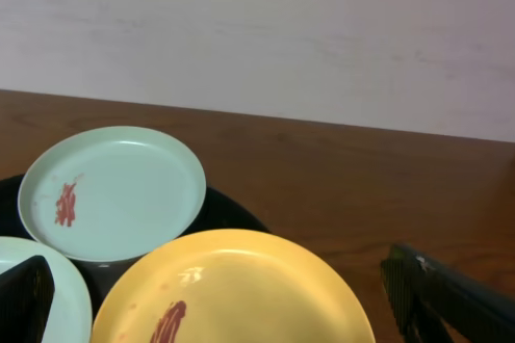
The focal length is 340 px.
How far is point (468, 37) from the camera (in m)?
0.55
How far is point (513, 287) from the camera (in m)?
0.32
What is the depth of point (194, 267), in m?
0.28
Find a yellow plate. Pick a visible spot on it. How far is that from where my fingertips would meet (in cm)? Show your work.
Where the fingertips would meet: pixel (207, 278), depth ~ 9.5 cm
Yellow plate: pixel (230, 286), depth ~ 27.3 cm
Forward = object depth - fingertip depth = 27.3 - 9.5 = 17.8 cm
Right of the fingertips ~ 1.8 cm
Down from the fingertips ~ 7.2 cm
Distance = sqrt(forward**2 + right**2 + down**2) = sqrt(17.8**2 + 1.8**2 + 7.2**2) = 19.3 cm
